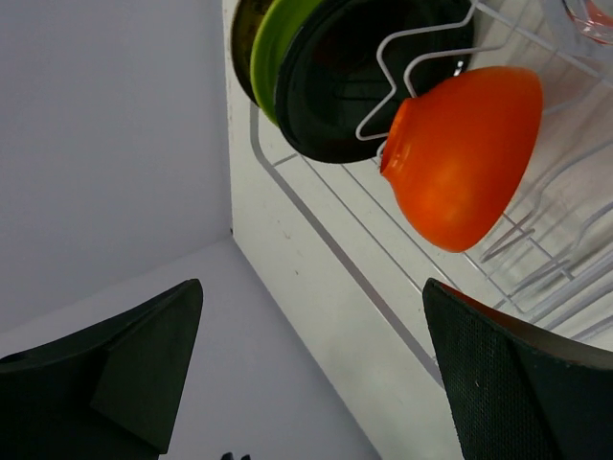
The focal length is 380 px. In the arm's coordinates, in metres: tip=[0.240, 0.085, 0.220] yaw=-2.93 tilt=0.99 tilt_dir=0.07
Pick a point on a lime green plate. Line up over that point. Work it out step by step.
Lime green plate: at (285, 14)
Where the gripper would land: (473, 198)
Gap right in the picture: about -0.147 m
Gap up in the picture: about 0.057 m
Picture right, in the arm's axes = (cos(yaw), sin(yaw)) = (cos(-2.93), sin(-2.93)) = (-0.978, -0.210)
Picture up, in the arm's axes = (-sin(yaw), cos(yaw)) = (0.210, -0.978)
Move = gap right * picture right + gap up * picture up = -0.147 * (-0.978, -0.210) + 0.057 * (0.210, -0.978) = (0.156, -0.025) m
New position = tip + move = (0.240, 0.085) + (0.156, -0.025) = (0.396, 0.060) m
Distance to move = sqrt(0.156^2 + (-0.025)^2) = 0.158 m
Lined up to begin with (within 0.02 m)? 0.158 >= 0.02, so no
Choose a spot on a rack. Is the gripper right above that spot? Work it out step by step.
Rack: at (541, 265)
Where the gripper would land: (473, 198)
Gap right in the picture: about 0.014 m
Gap up in the picture: about -0.105 m
Picture right, in the arm's axes = (cos(yaw), sin(yaw)) = (cos(-2.93), sin(-2.93)) = (-0.978, -0.210)
Picture up, in the arm's axes = (-sin(yaw), cos(yaw)) = (0.210, -0.978)
Move = gap right * picture right + gap up * picture up = 0.014 * (-0.978, -0.210) + (-0.105) * (0.210, -0.978) = (-0.036, 0.100) m
New position = tip + move = (0.240, 0.085) + (-0.036, 0.100) = (0.204, 0.185) m
Distance to move = sqrt((-0.036)^2 + 0.100^2) = 0.106 m
Lined up (within 0.02 m)? 0.106 >= 0.02, so no
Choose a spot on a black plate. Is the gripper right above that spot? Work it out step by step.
Black plate: at (330, 81)
Where the gripper would land: (473, 198)
Gap right in the picture: about -0.126 m
Gap up in the picture: about 0.017 m
Picture right, in the arm's axes = (cos(yaw), sin(yaw)) = (cos(-2.93), sin(-2.93)) = (-0.978, -0.210)
Picture up, in the arm's axes = (-sin(yaw), cos(yaw)) = (0.210, -0.978)
Move = gap right * picture right + gap up * picture up = -0.126 * (-0.978, -0.210) + 0.017 * (0.210, -0.978) = (0.127, 0.010) m
New position = tip + move = (0.240, 0.085) + (0.127, 0.010) = (0.367, 0.095) m
Distance to move = sqrt(0.127^2 + 0.010^2) = 0.127 m
Lined up (within 0.02 m)? 0.127 >= 0.02, so no
